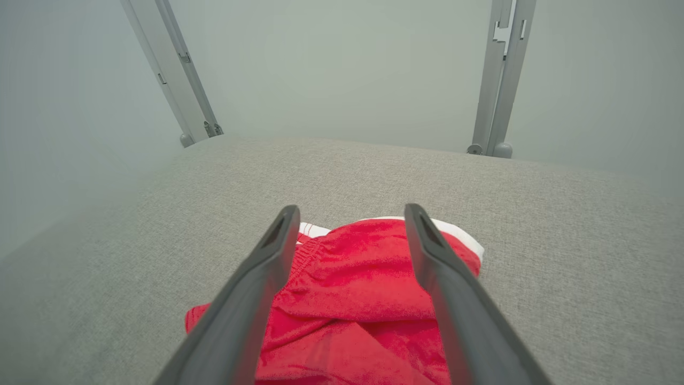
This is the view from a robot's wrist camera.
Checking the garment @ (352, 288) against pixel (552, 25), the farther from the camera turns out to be pixel (552, 25).
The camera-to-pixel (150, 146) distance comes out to 30.3 inches.
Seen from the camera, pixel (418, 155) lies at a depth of 15.0 inches.
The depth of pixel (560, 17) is 16.3 inches.
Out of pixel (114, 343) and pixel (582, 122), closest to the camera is pixel (114, 343).
